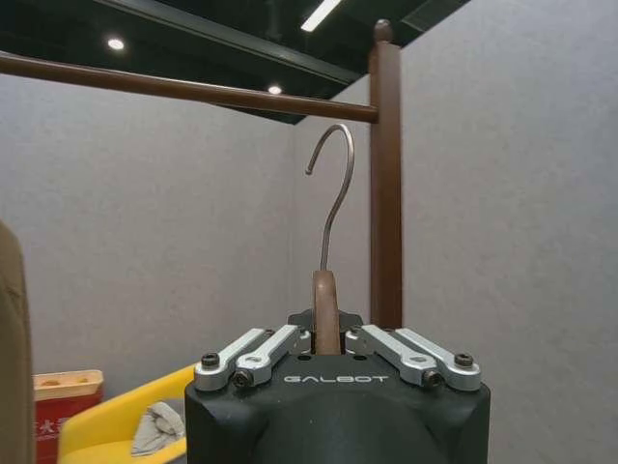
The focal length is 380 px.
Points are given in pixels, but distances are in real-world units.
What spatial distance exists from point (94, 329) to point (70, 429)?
0.357m

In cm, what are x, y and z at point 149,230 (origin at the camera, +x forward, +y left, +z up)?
(157.1, 64.9, 1.5)

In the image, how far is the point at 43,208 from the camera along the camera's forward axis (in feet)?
4.594

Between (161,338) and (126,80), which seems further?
(161,338)

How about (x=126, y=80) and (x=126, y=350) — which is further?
(x=126, y=350)

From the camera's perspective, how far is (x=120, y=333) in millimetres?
1499

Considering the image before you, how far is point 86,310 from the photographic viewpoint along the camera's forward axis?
1.444 meters

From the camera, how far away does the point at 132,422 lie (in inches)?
50.83

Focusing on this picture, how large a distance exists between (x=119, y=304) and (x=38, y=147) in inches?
26.20

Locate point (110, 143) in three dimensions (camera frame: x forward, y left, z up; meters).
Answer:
(1.518, 0.785, 0.366)

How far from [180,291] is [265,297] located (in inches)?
15.84

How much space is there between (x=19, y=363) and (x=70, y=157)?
121.9 cm

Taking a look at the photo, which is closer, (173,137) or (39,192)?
(39,192)

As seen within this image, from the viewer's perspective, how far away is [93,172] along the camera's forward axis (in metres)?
1.483

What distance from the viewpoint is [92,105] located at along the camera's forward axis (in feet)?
4.895

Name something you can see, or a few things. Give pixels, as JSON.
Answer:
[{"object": "metal hook", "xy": [348, 174]}]

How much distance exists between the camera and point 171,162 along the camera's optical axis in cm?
163.6

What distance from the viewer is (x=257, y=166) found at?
184.0 cm
